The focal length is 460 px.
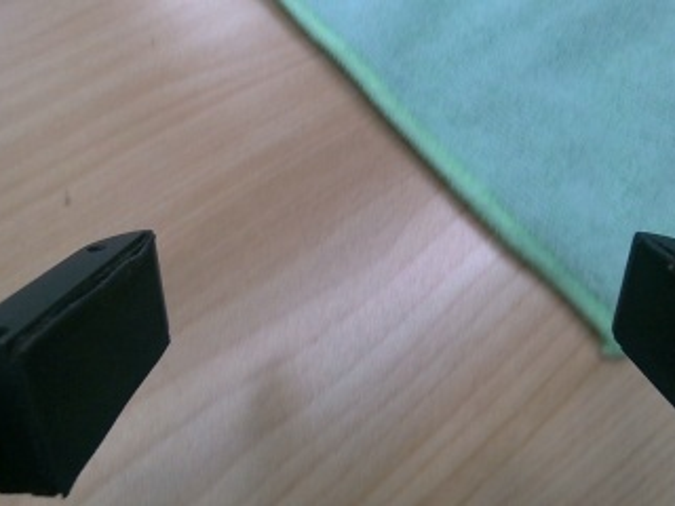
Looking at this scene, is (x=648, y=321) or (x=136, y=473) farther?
(x=136, y=473)

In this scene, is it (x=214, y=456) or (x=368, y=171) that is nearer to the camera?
(x=214, y=456)

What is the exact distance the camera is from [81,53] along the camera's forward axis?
20.0 cm

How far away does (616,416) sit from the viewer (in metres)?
0.120

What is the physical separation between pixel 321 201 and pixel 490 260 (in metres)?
0.059

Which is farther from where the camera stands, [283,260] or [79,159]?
[79,159]

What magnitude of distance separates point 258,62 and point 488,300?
0.131 meters

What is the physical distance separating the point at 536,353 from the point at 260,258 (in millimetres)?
90

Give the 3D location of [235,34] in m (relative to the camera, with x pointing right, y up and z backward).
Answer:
(-0.043, 0.092, -0.196)

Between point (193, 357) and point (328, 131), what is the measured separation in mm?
91

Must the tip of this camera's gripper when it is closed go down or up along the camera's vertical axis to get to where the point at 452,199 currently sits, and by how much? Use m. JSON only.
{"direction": "up", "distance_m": 0.026}

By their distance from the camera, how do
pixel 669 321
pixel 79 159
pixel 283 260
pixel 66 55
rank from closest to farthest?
1. pixel 669 321
2. pixel 283 260
3. pixel 79 159
4. pixel 66 55

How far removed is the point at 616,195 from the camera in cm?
14.7

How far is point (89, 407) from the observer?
66 mm

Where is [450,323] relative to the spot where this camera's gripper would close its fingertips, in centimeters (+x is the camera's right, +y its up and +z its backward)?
(1.8, -1.4, -2.3)

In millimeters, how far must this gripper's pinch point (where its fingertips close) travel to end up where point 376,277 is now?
31

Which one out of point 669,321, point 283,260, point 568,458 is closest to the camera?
point 669,321

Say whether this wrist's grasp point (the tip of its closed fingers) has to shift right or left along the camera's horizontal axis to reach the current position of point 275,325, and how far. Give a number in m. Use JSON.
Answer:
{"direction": "left", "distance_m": 0.034}

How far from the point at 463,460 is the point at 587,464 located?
3.3 centimetres

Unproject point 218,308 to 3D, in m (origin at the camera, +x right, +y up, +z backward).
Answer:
(-0.037, -0.017, -0.145)

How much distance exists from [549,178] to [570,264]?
0.032 meters

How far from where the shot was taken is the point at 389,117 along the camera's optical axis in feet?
0.556

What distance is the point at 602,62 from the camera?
17.0cm

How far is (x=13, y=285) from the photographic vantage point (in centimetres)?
15.6

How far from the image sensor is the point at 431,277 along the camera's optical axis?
14.2 centimetres

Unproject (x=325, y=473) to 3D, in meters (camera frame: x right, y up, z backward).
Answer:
(-0.003, -0.059, -0.123)

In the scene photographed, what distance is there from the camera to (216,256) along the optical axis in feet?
0.502
